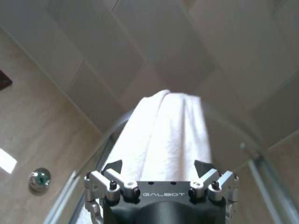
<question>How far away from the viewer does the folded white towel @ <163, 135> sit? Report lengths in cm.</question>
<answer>36.3 cm</answer>
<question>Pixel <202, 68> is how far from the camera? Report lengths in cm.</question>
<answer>89.4 cm</answer>
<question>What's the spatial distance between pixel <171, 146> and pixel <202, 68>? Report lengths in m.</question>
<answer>0.674 m</answer>
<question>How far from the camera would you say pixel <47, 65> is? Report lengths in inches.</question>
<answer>41.1 in</answer>
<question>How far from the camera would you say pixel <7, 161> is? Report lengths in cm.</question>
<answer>71.1 cm</answer>
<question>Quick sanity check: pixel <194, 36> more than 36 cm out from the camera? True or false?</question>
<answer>true</answer>
